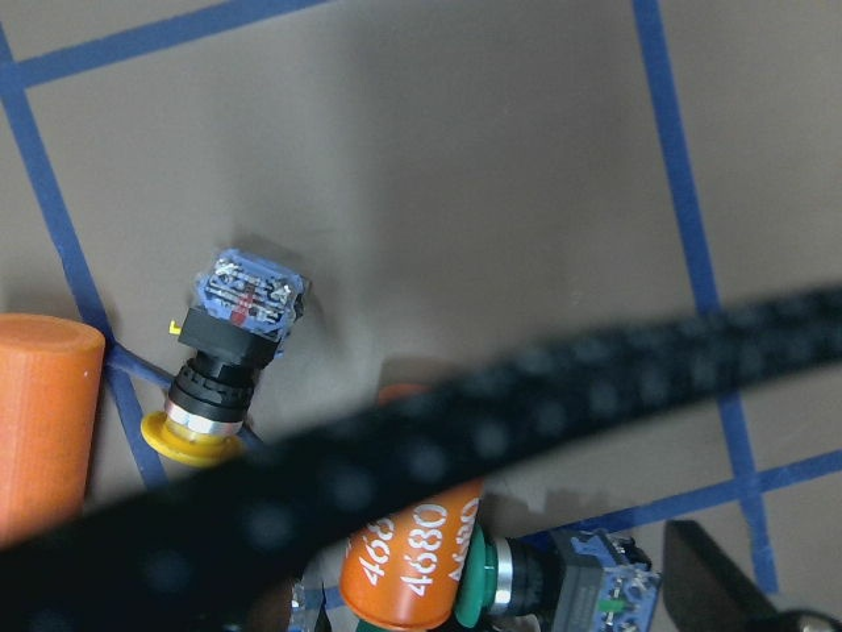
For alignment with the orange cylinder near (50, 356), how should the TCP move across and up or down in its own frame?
140 mm left, then 39 mm up
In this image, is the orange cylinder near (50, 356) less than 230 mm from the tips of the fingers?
Yes
